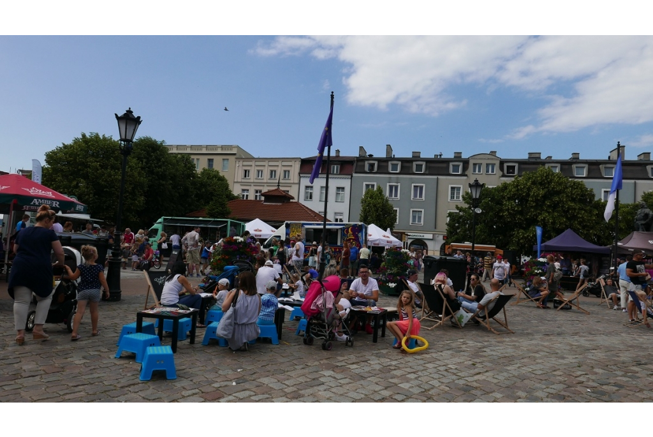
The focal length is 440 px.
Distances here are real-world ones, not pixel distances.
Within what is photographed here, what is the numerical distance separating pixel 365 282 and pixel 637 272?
706cm

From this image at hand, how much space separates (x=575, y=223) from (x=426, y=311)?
32801mm

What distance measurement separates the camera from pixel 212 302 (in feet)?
26.3

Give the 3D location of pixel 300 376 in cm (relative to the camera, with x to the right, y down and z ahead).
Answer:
(-30, 184, 517)

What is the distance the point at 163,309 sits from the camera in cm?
623

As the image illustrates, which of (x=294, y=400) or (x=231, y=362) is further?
(x=231, y=362)

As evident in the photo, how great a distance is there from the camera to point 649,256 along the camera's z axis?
22953 mm

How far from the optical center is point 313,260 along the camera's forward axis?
22.7 metres

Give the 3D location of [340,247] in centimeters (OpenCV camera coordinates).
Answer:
(75, 150, 2314)

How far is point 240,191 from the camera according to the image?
194 ft

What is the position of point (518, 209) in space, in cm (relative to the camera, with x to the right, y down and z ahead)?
(1627, -76, 3769)

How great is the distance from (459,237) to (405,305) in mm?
35319

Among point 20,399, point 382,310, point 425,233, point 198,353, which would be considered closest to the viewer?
point 20,399

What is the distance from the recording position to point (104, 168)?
34375 millimetres

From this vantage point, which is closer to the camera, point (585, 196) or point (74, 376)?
point (74, 376)

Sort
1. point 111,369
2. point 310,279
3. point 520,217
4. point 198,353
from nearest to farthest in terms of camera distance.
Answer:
point 111,369 < point 198,353 < point 310,279 < point 520,217

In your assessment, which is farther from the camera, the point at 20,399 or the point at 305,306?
the point at 305,306

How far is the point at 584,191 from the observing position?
1494 inches

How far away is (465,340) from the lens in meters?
7.80

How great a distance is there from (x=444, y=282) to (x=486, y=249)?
30446 millimetres

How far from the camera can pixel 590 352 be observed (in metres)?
7.24

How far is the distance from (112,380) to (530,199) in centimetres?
3832

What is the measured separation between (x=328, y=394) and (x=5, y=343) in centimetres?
442
